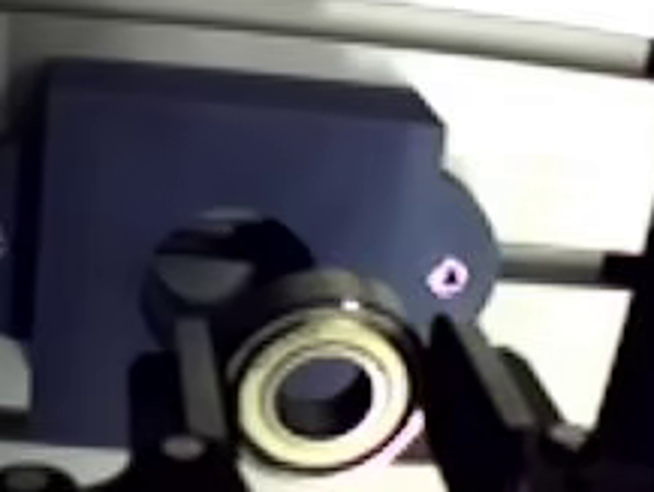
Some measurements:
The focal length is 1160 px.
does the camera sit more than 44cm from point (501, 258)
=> no
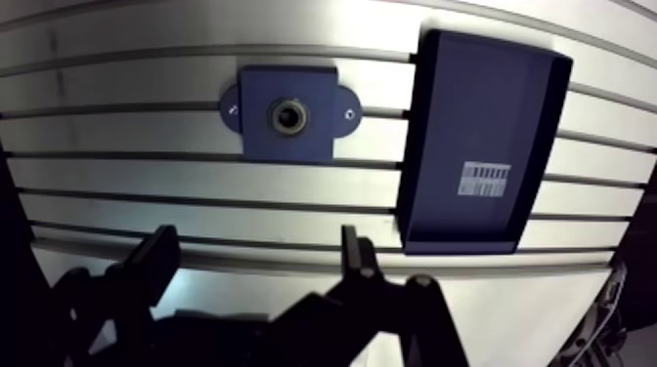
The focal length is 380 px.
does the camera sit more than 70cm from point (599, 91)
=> no
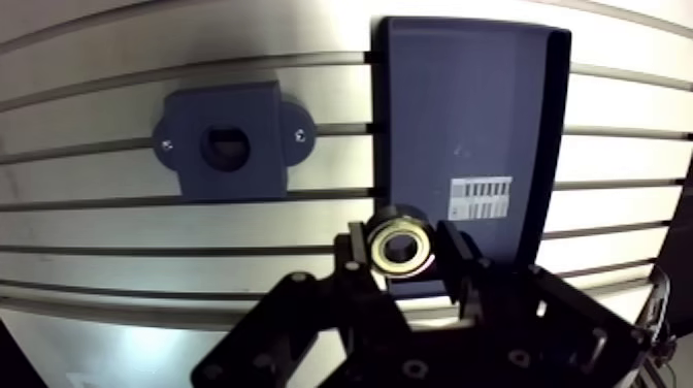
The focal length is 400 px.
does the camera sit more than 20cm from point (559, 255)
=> yes
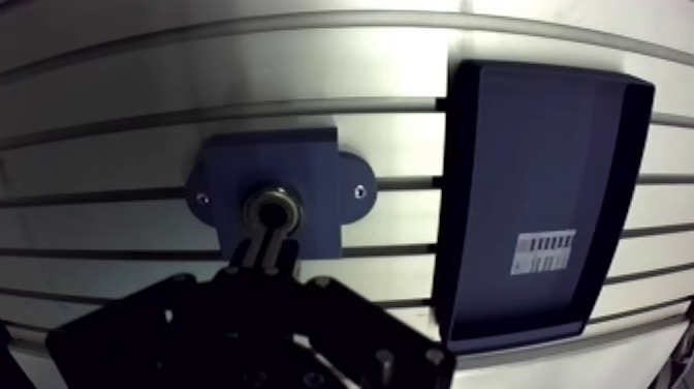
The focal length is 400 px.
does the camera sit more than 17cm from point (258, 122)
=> yes
